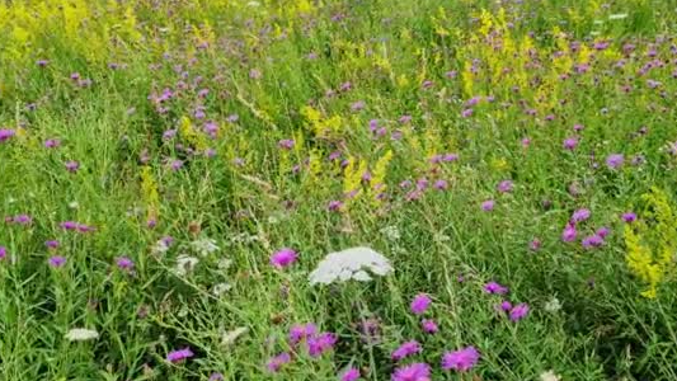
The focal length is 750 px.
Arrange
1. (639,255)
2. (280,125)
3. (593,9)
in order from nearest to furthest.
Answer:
(639,255) < (280,125) < (593,9)

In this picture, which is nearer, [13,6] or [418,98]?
[418,98]

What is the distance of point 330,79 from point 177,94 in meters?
0.85

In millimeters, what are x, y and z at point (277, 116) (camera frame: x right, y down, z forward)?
(-295, -359, 3636)

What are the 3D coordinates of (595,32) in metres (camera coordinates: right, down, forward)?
(1.38, -0.85, 4.03)

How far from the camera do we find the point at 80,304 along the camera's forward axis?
2237 millimetres

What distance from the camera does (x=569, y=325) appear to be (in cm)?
195

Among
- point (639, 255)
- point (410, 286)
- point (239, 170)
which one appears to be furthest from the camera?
point (239, 170)

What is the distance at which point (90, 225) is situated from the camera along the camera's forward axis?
248cm

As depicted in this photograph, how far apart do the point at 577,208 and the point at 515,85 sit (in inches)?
52.6

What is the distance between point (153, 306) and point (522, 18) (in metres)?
3.03

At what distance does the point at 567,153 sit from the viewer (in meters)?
2.59

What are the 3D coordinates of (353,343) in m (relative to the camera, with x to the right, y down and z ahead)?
(0.04, 0.41, 2.02)

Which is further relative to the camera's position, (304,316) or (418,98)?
(418,98)

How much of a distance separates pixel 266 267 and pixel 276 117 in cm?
154

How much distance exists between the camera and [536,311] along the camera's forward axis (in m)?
2.00

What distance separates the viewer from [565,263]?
6.59 feet

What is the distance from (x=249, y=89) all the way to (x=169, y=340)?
70.0 inches

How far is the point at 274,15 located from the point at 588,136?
261 cm

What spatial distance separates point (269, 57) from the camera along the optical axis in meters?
4.05

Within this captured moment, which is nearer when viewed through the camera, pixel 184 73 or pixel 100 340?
pixel 100 340

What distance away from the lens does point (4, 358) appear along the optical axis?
1769 mm

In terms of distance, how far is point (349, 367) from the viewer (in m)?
1.48
